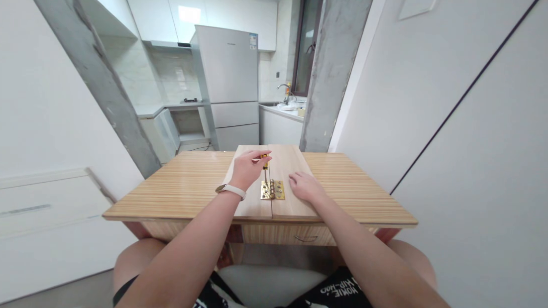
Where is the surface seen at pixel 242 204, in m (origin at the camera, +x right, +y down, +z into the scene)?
(-0.093, 0.195, 0.459)

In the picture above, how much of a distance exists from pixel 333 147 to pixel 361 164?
10.46 inches

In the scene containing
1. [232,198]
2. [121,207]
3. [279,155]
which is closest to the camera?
[232,198]

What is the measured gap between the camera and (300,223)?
45.2cm

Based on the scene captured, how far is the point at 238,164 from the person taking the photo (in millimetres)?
386

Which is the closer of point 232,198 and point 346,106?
point 232,198

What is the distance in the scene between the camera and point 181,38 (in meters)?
1.580

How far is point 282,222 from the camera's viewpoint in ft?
1.464

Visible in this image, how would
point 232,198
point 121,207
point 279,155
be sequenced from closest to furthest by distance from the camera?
point 232,198 < point 121,207 < point 279,155

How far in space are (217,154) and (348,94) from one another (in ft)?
2.518

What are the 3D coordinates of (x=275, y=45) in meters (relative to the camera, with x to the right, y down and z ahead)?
(0.016, -1.948, 2.007)

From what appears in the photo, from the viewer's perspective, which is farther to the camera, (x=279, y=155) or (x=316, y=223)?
(x=279, y=155)

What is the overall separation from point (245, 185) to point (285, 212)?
0.162 meters

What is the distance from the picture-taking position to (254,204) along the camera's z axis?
1.506 ft

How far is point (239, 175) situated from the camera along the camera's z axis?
379 millimetres

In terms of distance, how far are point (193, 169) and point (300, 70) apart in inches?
85.89

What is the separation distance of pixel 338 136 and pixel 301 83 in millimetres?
1744

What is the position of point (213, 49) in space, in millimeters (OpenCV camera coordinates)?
(-501, -1143, 1189)

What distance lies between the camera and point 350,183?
1.995 ft

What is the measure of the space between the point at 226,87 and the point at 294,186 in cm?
143.4

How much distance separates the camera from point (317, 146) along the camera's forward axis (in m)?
1.026

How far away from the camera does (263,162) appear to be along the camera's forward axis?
42.6cm
